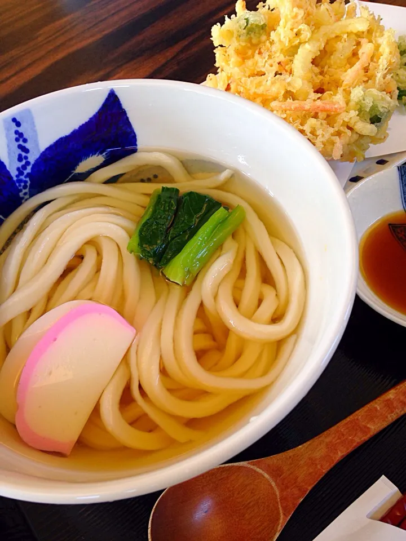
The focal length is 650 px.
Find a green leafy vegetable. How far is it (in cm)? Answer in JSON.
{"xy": [203, 245], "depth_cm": 25.6}
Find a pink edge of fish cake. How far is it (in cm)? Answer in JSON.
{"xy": [32, 364], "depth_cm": 22.1}
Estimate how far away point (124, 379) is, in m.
0.230
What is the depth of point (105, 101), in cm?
24.8
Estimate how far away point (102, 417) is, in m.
0.220
